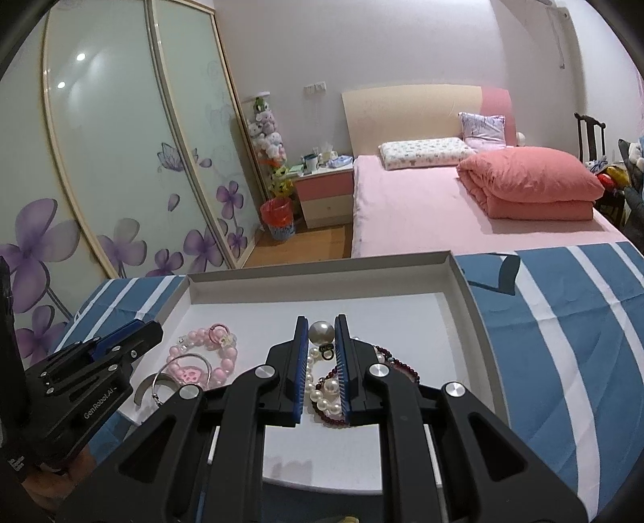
Query: Which sits closer to the camera, the large pearl at (320,332) or the surface at (276,68), in this frame? Answer in a sentence.
Result: In the comparison between the large pearl at (320,332) and the surface at (276,68), the closer to the camera is the large pearl at (320,332).
Query: Work out whether the surface at (197,104) or the surface at (146,118) is the more distant one. Answer in a sentence.
Result: Ranking the surface at (197,104) and the surface at (146,118) by depth, the farther comes out as the surface at (197,104).
Query: Give the 3D distance separating the surface at (197,104) and the large pearl at (320,332). Use centimeters. Answer in a sentence.
Result: The actual distance between the surface at (197,104) and the large pearl at (320,332) is close to 181.9 cm.
